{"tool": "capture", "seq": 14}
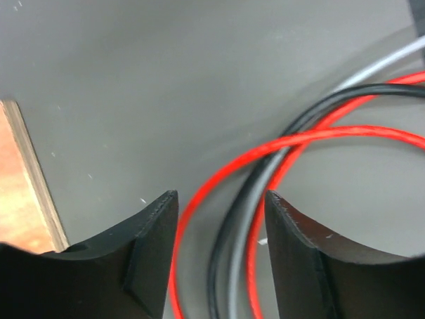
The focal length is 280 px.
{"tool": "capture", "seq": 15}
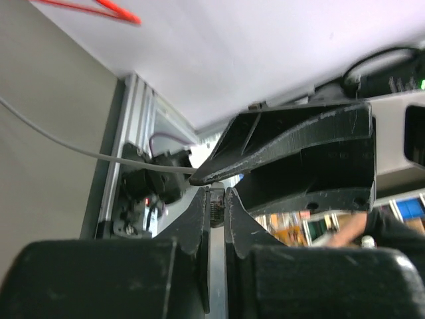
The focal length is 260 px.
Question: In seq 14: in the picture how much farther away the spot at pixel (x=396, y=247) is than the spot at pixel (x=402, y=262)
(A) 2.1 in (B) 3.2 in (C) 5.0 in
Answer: (C)

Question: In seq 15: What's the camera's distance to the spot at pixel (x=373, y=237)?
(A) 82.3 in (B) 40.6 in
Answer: (B)

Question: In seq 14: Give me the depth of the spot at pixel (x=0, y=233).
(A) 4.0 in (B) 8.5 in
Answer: (B)

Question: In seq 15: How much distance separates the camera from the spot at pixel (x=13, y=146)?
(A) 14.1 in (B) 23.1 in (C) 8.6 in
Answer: (A)

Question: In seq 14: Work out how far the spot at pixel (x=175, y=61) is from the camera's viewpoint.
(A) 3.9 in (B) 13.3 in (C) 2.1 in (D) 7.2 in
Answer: (D)

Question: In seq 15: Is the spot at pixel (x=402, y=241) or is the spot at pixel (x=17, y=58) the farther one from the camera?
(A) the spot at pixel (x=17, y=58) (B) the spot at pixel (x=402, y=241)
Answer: (B)

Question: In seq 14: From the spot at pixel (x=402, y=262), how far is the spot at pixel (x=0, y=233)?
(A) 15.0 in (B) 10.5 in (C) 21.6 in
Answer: (B)

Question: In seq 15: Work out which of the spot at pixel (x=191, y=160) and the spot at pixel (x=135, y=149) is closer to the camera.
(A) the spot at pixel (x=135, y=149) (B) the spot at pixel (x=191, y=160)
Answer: (B)

